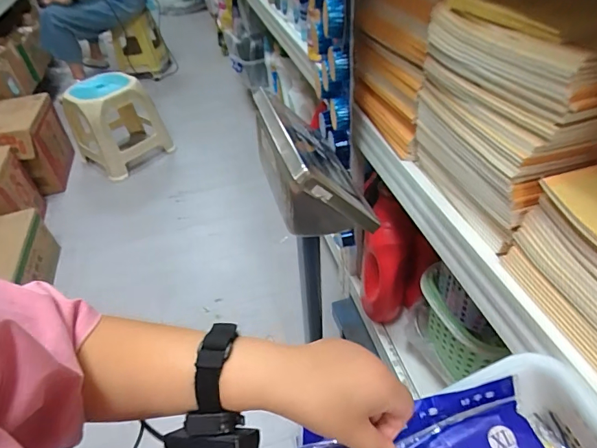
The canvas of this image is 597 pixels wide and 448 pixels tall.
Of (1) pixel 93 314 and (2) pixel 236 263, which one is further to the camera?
(2) pixel 236 263

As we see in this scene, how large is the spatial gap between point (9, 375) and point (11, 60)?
225.8 centimetres

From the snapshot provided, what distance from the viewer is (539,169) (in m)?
0.362

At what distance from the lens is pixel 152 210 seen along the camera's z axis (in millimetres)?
1651

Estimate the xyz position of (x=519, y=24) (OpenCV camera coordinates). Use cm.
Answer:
(18.6, -16.8, 34.7)

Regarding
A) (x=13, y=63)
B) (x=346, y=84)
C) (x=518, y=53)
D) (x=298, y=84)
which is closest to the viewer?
(x=518, y=53)

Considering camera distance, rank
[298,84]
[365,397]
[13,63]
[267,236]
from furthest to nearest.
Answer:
[13,63]
[267,236]
[298,84]
[365,397]

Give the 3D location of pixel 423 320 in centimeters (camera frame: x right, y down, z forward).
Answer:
(24.7, 19.0, 81.3)

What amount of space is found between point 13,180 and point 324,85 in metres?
1.288

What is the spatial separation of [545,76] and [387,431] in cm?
31.9

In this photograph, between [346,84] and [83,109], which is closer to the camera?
[346,84]

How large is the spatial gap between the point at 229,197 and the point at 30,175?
0.778m

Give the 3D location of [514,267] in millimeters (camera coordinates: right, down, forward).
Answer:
(213, 43, 405)

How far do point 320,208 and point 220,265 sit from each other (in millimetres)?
1000

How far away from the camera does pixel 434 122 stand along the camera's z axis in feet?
1.626

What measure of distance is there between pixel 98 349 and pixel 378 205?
57.2 centimetres

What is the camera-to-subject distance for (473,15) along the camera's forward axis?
40.1 centimetres

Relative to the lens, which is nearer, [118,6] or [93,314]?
[93,314]

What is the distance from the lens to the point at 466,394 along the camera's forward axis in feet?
1.181

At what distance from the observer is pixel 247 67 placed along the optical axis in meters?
2.072

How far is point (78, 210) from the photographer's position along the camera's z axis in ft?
5.555

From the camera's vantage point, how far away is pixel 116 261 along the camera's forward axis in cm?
155.8

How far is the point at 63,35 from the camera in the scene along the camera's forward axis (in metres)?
2.218
